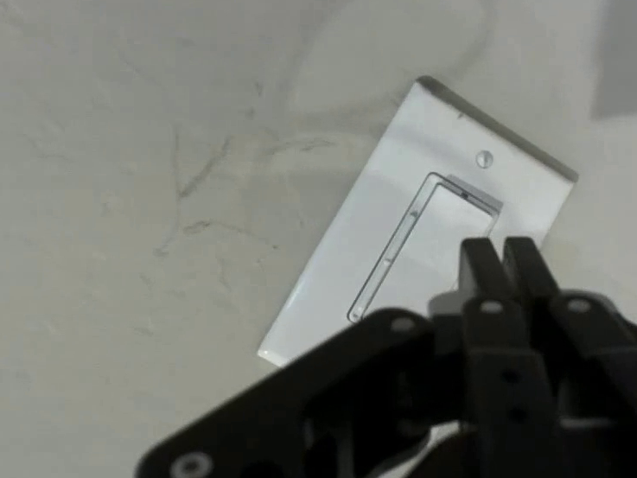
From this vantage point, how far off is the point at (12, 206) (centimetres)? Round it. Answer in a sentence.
From where the picture was taken, the point at (12, 206) is about 24 cm away.
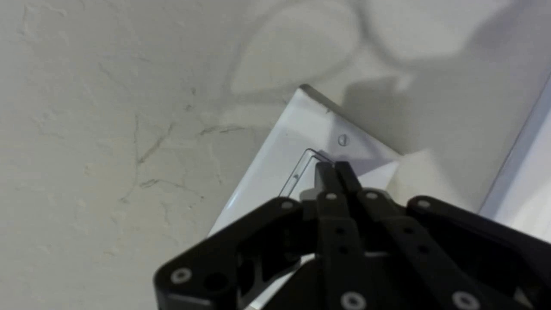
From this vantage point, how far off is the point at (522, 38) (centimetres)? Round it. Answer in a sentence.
From where the picture was taken, the point at (522, 38) is about 22 cm away.
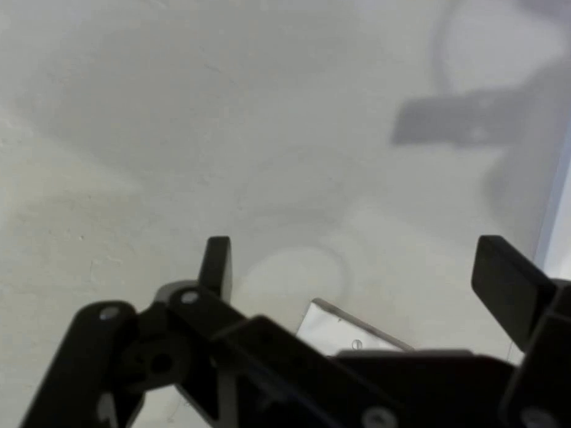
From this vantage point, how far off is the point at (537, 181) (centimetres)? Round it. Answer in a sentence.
From where the picture was taken, the point at (537, 181) is about 38 cm away.
